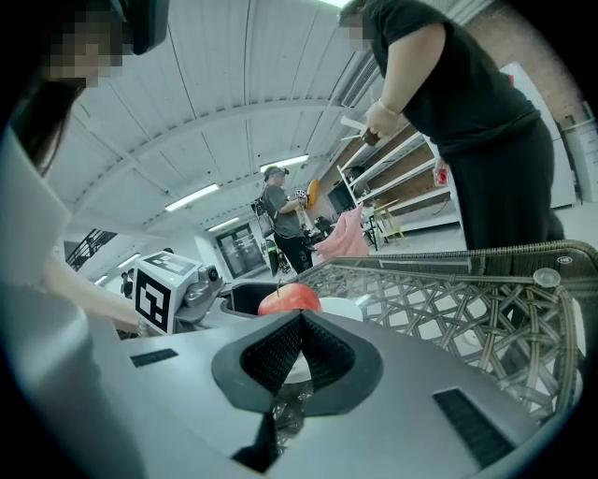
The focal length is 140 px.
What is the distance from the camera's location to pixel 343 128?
3.036 metres

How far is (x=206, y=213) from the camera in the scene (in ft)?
14.215

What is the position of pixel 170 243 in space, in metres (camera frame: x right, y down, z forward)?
(-4.544, 0.093, 3.860)

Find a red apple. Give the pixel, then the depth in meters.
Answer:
(287, 299), 0.148 meters

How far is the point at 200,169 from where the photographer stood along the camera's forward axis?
7.875 feet

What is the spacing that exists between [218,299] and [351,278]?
27.8cm

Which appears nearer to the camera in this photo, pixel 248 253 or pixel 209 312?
pixel 209 312

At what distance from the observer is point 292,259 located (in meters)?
1.521

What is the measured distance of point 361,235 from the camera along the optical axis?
1.518 meters

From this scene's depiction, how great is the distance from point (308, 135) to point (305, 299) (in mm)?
3831

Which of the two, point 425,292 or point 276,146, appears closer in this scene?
point 425,292

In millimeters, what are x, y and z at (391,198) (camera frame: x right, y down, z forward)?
(2102, -989, 2901)

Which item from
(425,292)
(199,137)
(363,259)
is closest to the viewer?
(425,292)

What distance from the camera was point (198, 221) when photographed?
4478 millimetres

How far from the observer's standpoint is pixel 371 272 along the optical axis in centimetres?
29.0

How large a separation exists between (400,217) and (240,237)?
17.006ft

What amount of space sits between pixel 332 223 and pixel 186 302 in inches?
207.15

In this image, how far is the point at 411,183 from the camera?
2306 mm
